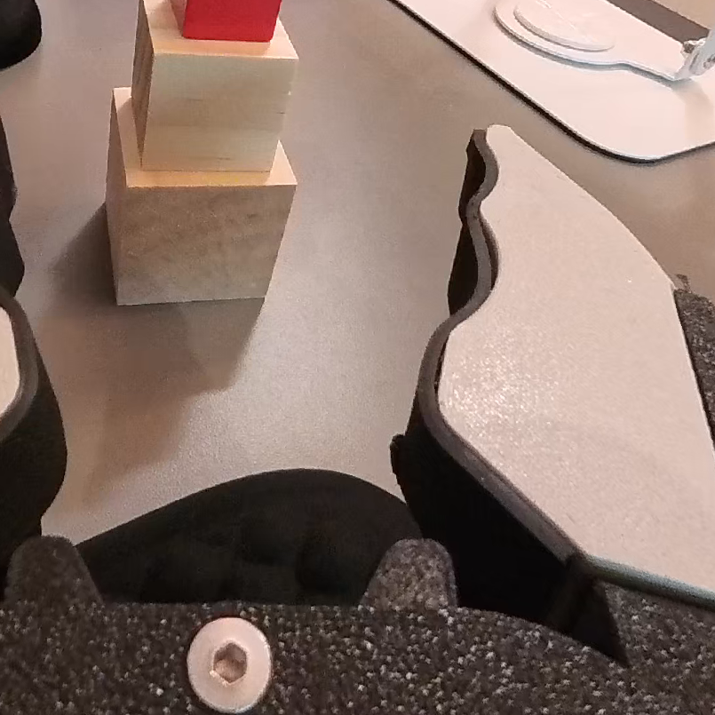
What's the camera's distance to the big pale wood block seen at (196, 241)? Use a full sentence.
In this image, the depth of the big pale wood block seen at (196, 241) is roughly 20.9 centimeters.

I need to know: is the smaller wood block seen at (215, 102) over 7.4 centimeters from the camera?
yes

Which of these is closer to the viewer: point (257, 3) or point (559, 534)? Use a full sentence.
Between point (559, 534) and point (257, 3), the nearer to the camera turns out to be point (559, 534).

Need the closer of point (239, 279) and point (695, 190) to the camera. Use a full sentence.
Between point (239, 279) and point (695, 190), the lens is nearest to point (239, 279).

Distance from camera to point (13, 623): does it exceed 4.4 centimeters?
yes

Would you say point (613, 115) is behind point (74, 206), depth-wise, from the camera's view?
yes

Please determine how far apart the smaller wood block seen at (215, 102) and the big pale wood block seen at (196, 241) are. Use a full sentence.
Measured point to point, the smaller wood block seen at (215, 102) and the big pale wood block seen at (196, 241) are 4.7 centimeters apart.

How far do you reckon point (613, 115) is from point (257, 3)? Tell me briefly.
The 3D distance between point (613, 115) and point (257, 3) comes to 27.2 centimeters.

